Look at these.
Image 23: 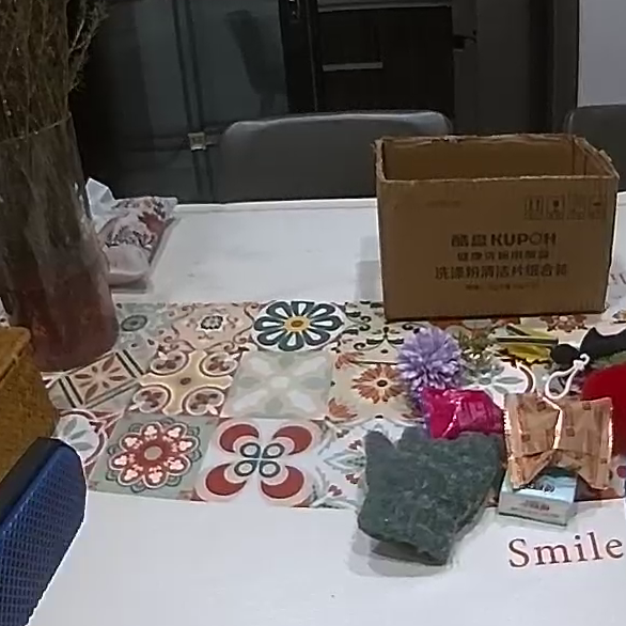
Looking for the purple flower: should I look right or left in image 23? right
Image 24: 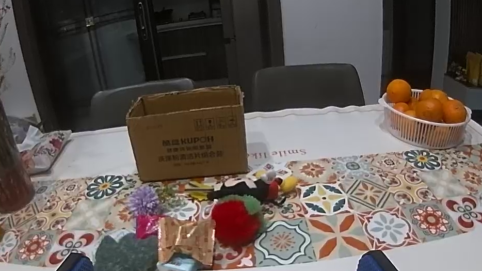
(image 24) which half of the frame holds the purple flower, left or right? left
